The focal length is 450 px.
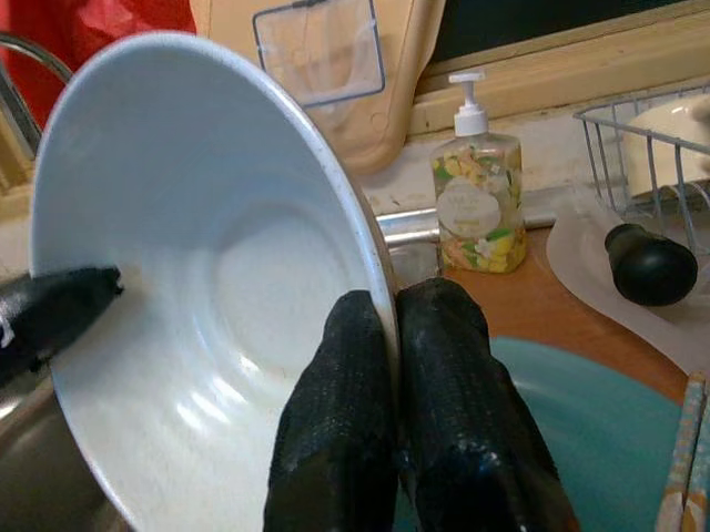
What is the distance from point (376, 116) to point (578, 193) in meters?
0.239

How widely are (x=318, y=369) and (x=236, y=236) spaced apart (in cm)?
11.9

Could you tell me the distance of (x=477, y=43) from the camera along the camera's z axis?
1.765 feet

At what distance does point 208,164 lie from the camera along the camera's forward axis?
158mm

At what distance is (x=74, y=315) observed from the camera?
0.594ft

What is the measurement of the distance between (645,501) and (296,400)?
0.197 meters

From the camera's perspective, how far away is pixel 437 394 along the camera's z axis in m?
0.062

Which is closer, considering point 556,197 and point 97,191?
point 97,191

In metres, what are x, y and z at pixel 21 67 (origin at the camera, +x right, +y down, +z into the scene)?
(-0.419, -0.242, 0.561)

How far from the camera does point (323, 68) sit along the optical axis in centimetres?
47.5

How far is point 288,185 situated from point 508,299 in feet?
0.957

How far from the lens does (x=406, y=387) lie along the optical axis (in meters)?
0.070

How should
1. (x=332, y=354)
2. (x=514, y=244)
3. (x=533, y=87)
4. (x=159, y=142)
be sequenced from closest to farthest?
(x=332, y=354), (x=159, y=142), (x=514, y=244), (x=533, y=87)

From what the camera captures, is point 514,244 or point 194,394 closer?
point 194,394

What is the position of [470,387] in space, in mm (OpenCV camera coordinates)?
(16, 18, 61)

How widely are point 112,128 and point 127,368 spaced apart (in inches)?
4.09

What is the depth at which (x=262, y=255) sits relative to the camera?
0.561ft

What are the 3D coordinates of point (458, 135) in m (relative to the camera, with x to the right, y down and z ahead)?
(0.096, -0.114, 0.409)

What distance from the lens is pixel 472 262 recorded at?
0.435m

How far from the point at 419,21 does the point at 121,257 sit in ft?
1.385

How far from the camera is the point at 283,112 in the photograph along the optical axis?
3.34 inches

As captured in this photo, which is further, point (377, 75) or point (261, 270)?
point (377, 75)

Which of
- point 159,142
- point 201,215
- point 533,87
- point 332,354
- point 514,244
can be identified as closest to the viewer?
point 332,354
